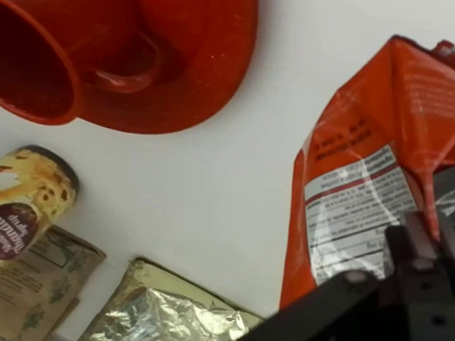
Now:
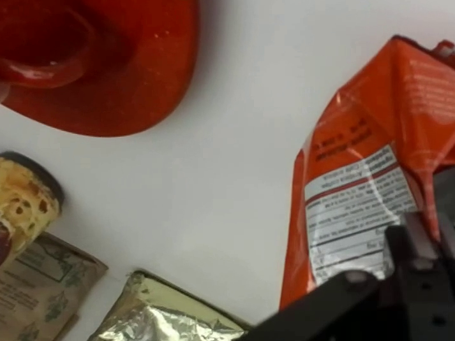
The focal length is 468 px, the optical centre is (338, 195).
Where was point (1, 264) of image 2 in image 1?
[28, 245]
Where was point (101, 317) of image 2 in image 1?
[105, 298]
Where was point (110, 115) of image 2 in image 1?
[153, 116]
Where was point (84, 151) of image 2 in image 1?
[112, 147]
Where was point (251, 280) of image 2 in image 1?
[249, 264]
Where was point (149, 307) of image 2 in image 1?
[151, 289]
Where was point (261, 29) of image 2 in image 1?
[295, 57]
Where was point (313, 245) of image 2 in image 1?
moved
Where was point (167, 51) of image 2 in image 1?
[217, 69]
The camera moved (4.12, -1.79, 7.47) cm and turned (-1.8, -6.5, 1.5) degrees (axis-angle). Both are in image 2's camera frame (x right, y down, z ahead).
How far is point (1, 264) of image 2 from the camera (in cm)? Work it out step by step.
Match in image 1: (28, 245)
Lens distortion: small
Corrected for the turn = (28, 245) rotated by (1.8, 6.5, -1.5) degrees = (101, 234)
Disparity in x = 101 - 1 = 100 px
Pixels from centre = 101 - 338 = -237 px
Depth = (focal length * move right - pixels from centre * move ahead) / disparity = (468 * 4.12 - (-237) * 7.47) / 100 = (1928.16 - (-1770.39)) / 100 = 3698.55 / 100 = 37.0 cm
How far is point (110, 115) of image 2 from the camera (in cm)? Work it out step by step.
Match in image 1: (153, 116)
Lens distortion: small
Corrected for the turn = (153, 116) rotated by (1.8, 6.5, -1.5) degrees = (209, 108)
Disparity in x = 209 - 110 = 99 px
Pixels from centre = 209 - 338 = -129 px
Depth = (focal length * move right - pixels from centre * move ahead) / disparity = (468 * 4.12 - (-129) * 7.47) / 99 = (1928.16 - (-963.63)) / 99 = 2891.79 / 99 = 29.2 cm
